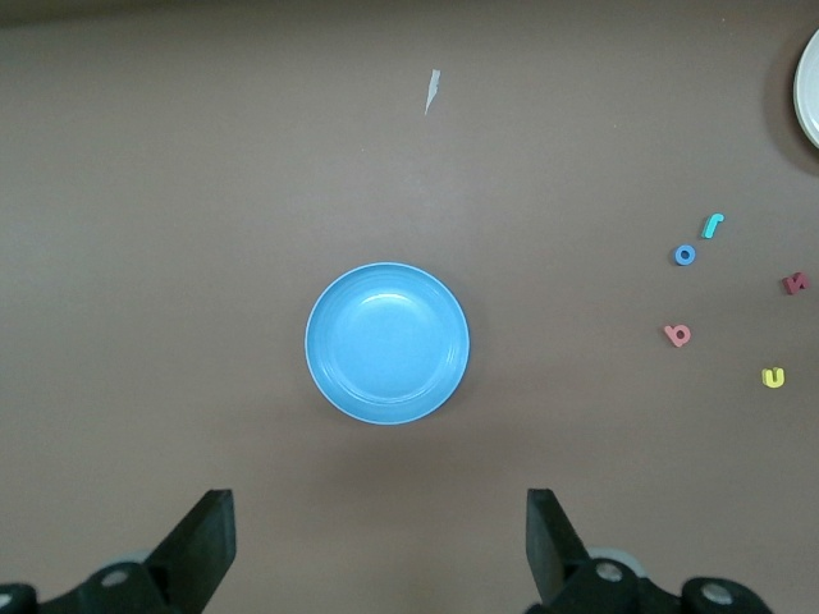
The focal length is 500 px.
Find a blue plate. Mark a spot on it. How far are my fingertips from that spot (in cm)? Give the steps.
Where the fingertips would meet: pixel (382, 500), depth: about 16.4 cm
Blue plate: pixel (387, 344), depth: about 61.6 cm
Ahead = object depth - fingertip depth = 61.6 - 16.4 = 45.2 cm
Right of the fingertips: about -2.2 cm
Down from the fingertips: about -2.2 cm
Distance = sqrt(ahead^2 + right^2 + down^2) = sqrt(45.2^2 + (-2.2)^2 + (-2.2)^2) = 45.3 cm
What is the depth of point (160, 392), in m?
0.62
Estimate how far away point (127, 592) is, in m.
0.10
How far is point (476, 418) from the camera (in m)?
0.63
